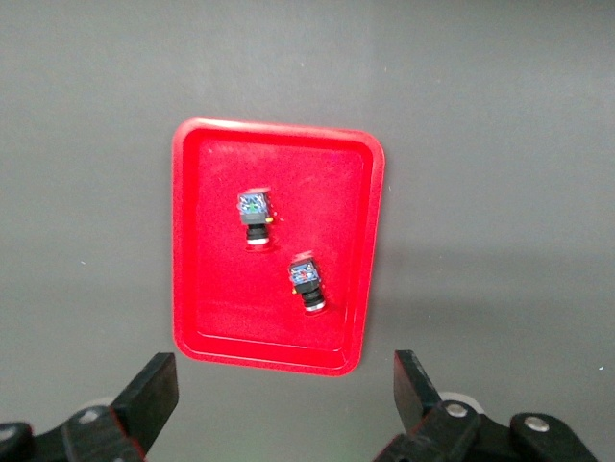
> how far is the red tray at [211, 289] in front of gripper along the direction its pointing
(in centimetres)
36.9 centimetres
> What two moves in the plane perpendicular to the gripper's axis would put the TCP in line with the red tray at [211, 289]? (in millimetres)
Left by 132 millimetres, down by 48 millimetres
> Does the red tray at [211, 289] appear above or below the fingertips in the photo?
Above
